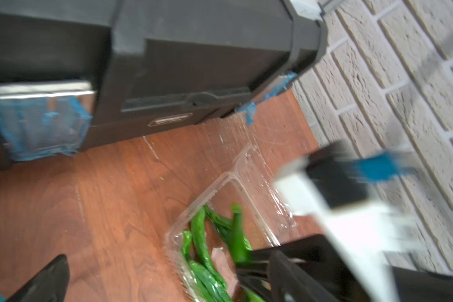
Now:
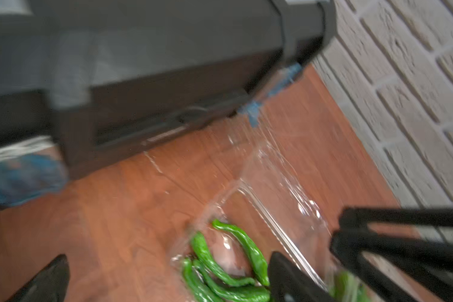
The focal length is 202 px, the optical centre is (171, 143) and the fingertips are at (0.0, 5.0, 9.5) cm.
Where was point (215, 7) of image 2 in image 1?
out of view
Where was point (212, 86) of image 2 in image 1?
[230, 75]
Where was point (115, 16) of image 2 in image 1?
out of view
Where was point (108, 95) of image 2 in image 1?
[156, 54]
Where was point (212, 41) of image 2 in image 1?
[243, 28]
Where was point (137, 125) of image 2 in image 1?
[160, 98]
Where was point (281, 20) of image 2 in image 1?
[293, 26]
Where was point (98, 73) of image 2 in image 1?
[155, 27]
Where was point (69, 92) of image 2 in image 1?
[131, 37]
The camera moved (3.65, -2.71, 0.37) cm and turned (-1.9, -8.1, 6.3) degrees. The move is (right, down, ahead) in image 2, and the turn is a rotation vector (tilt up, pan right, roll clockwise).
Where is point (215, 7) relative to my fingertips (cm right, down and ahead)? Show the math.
Match in image 1: out of view, so can't triangulate
Depth ≈ 14.0 cm
Right of the camera ≈ 3.1 cm
Down from the camera ≈ -8.9 cm
Offset = (right, down, depth) - fingertips = (3.1, -8.9, 14.0) - (0.0, 5.0, 9.5) = (3.1, -13.9, 4.5) cm
Between the fingers? no
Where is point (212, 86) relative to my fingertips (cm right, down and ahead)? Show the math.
Match in image 1: (230, 75)
Lens distortion: small
With the camera's turn undone = (230, 75) rotated by (1.9, 8.1, -6.3) degrees = (255, 56)
Disparity in x = 255 - 212 = 43 px
Pixels from centre = 255 - 171 = 84 px
Depth = (focal length · move right - pixels from centre · move ahead) / disparity = (202 · 3.65 - 84 · 0.37) / 43 = (737.3 - 31.08) / 43 = 706.22 / 43 = 16.4 cm
Right of the camera ≈ 3.3 cm
Down from the camera ≈ -4.3 cm
Offset = (right, down, depth) - fingertips = (3.3, -4.3, 16.4) - (0.0, 5.0, 9.5) = (3.3, -9.3, 6.9) cm
Between the fingers? no
